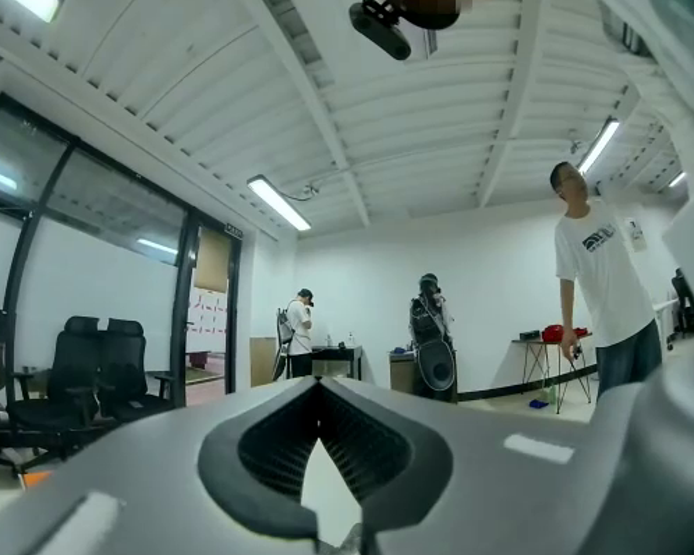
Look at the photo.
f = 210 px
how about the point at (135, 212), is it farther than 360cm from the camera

No

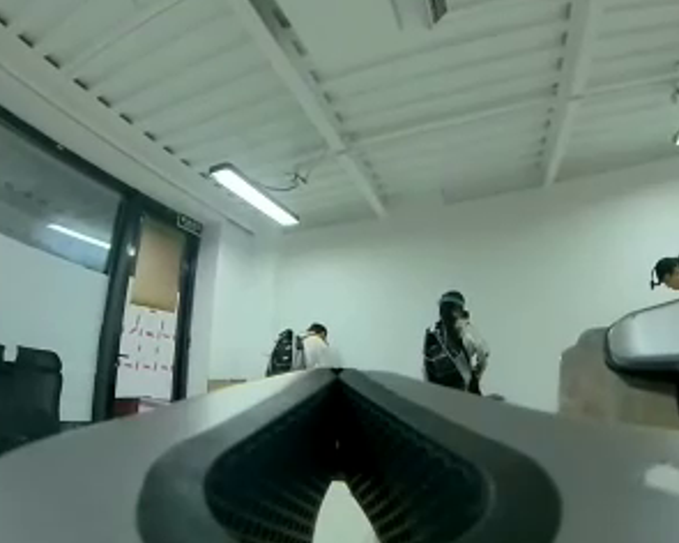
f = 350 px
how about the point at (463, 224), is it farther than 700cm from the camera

No

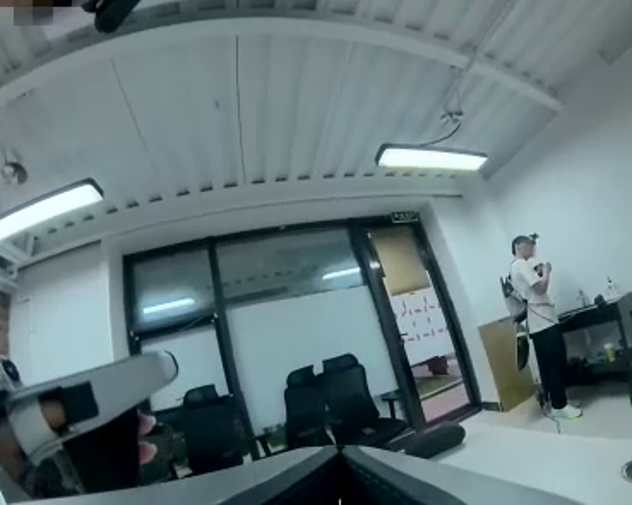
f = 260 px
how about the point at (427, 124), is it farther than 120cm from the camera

Yes

